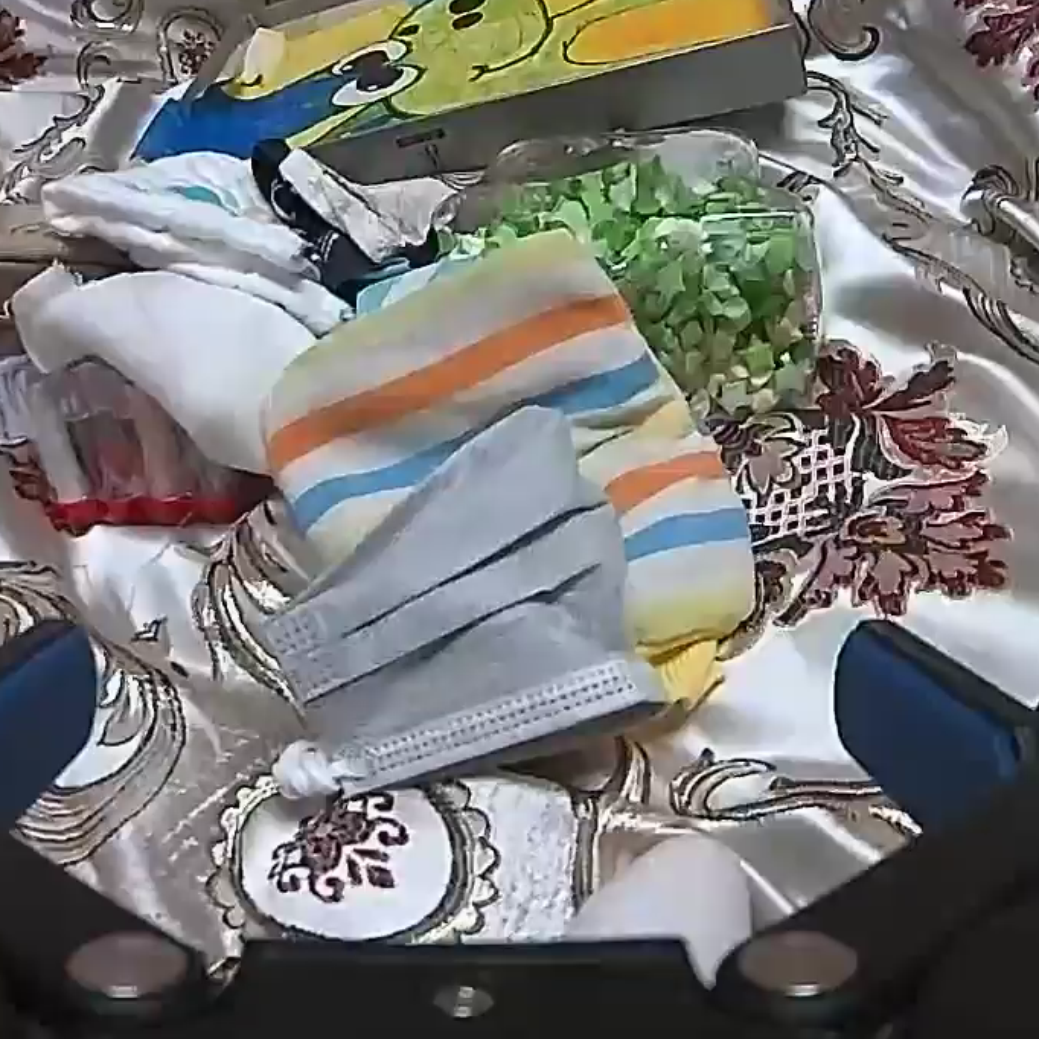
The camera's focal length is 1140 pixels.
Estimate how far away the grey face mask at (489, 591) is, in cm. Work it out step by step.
True size ≈ 9.9 cm
Endpoints: (271, 650), (624, 555)
Size in the image = √((624 - 271)² + (650 - 555)²) = 366 px
Depth = focal length × true size / size in the image = 1140 × 9.9 / 366 = 30.8 cm
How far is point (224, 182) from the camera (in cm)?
49.5
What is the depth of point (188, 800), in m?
0.290
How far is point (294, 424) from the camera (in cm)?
36.4
